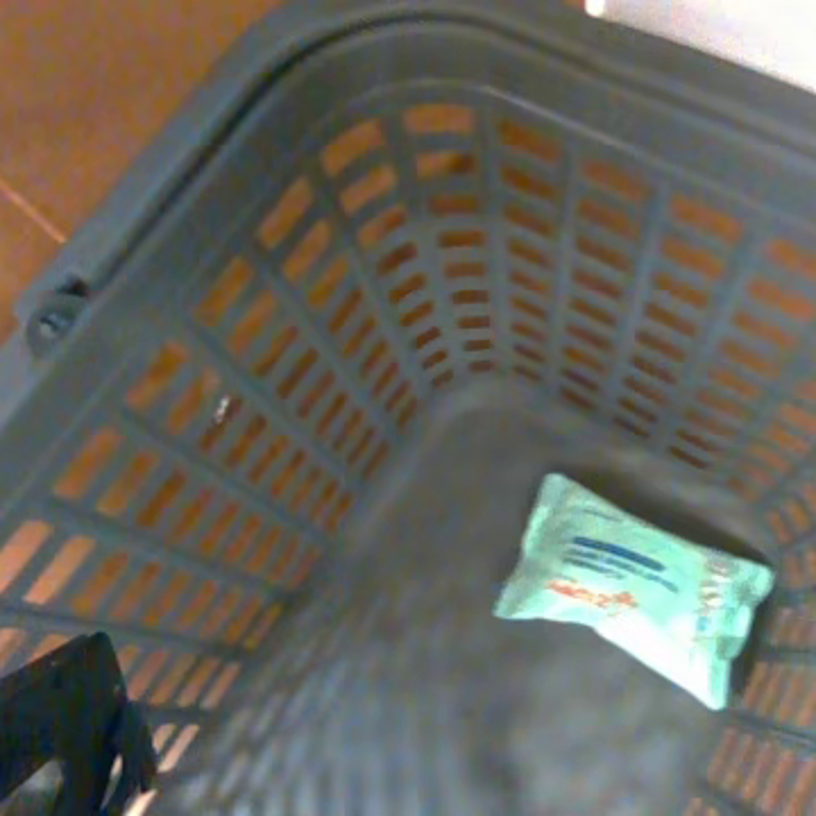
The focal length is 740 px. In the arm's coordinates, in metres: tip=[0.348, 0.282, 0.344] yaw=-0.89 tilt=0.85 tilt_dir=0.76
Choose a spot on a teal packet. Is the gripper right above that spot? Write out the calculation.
Teal packet: at (613, 576)
Spot straight below the gripper: (542, 700)
Error right in the picture ≈ 0.039 m
Error up in the picture ≈ 0.062 m
Picture right, in the arm's axes = (cos(yaw), sin(yaw)) = (cos(-0.89), sin(-0.89)) = (0.629, -0.777)
Picture up, in the arm's axes = (-sin(yaw), cos(yaw)) = (0.777, 0.629)
Move = error right × picture right + error up × picture up = 0.039 × (0.629, -0.777) + 0.062 × (0.777, 0.629) = (0.073, 0.009) m
Target = tip + move = (0.348, 0.282) + (0.073, 0.009) = (0.421, 0.291) m
Distance to move = √(0.073² + 0.009²) = 0.074 m
Lined up (within 0.02 m)? 0.074 ≥ 0.02, so no
